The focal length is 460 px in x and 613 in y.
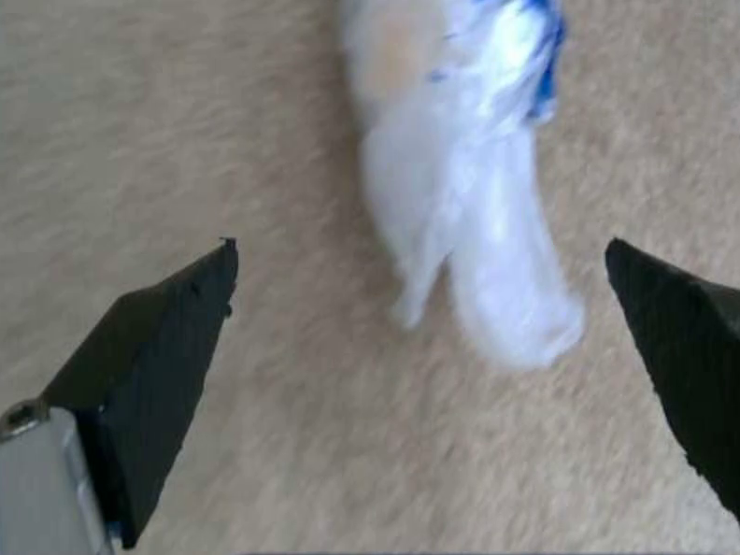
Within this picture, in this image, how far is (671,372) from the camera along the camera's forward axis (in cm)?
9.7

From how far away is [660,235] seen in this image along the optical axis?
0.259m

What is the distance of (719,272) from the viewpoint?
28.0 cm

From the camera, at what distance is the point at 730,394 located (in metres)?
0.081

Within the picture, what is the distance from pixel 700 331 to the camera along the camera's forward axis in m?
0.088

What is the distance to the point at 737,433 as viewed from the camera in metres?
0.080
